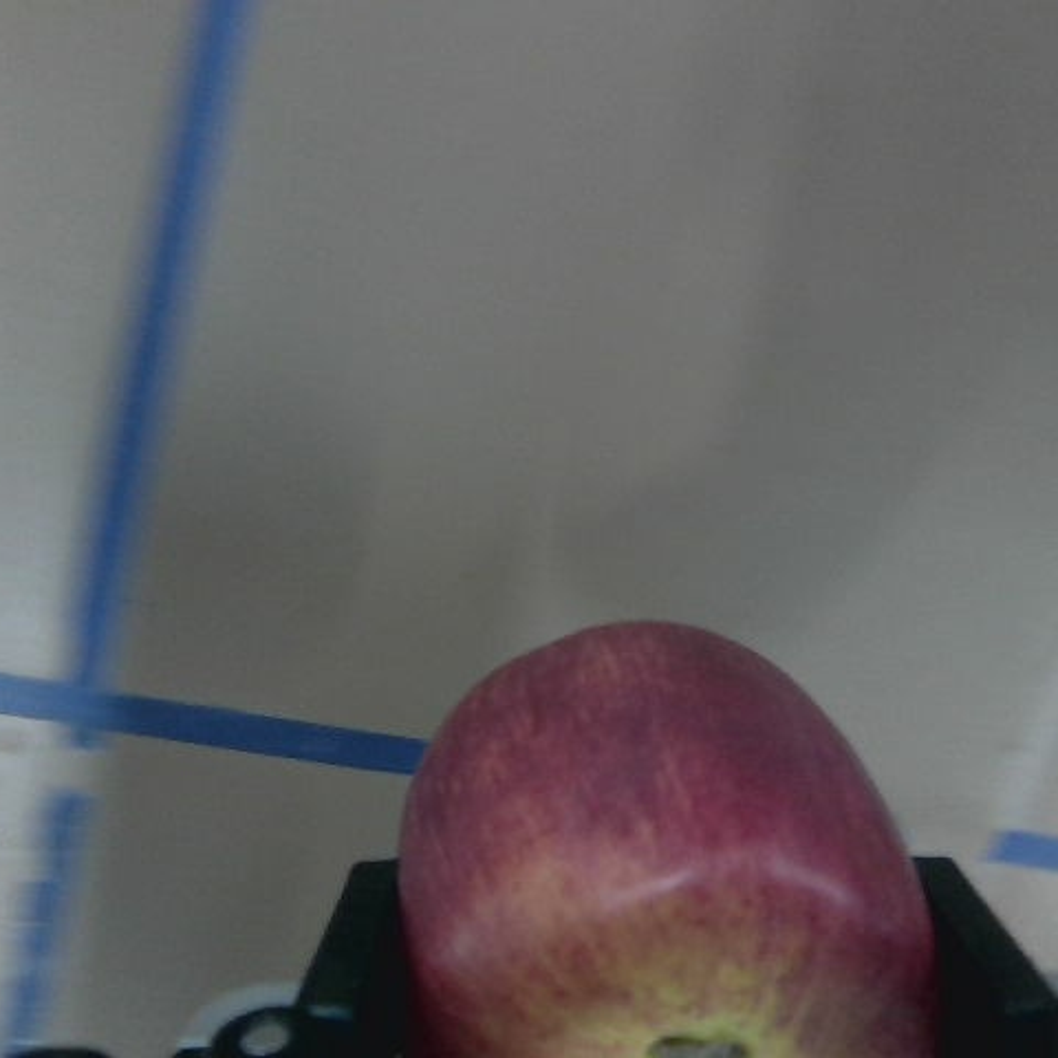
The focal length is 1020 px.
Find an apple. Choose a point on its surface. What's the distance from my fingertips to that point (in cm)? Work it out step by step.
Where the fingertips would meet: pixel (649, 899), depth ≈ 16.0 cm
Apple: pixel (655, 865), depth ≈ 12.5 cm
Ahead = object depth - fingertip depth = 12.5 - 16.0 = -3.5 cm
Right of the fingertips ≈ -0.2 cm
Down from the fingertips ≈ -1.7 cm
Total distance = sqrt(ahead^2 + right^2 + down^2) = sqrt((-3.5)^2 + (-0.2)^2 + (-1.7)^2) = 3.9 cm
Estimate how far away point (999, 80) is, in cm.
21.3
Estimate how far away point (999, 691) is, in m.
0.25
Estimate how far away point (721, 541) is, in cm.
23.4
